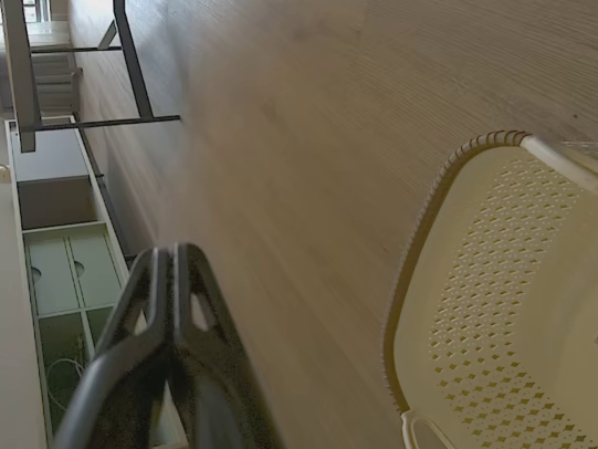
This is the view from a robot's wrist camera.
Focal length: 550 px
Operator: Now determine: the surface at column 458, row 19 or the surface at column 515, row 365, which is farther from the camera?
Robot: the surface at column 458, row 19
Operator: Which is closer to the camera if you compare the surface at column 501, row 42 and the low cabinet located at column 64, row 261?
Robot: the surface at column 501, row 42
Operator: distance from the surface at column 580, row 219 to the low cabinet located at column 64, row 261?
Robot: about 165.1 cm
Operator: depth of the surface at column 547, row 414
Robot: about 54.5 cm
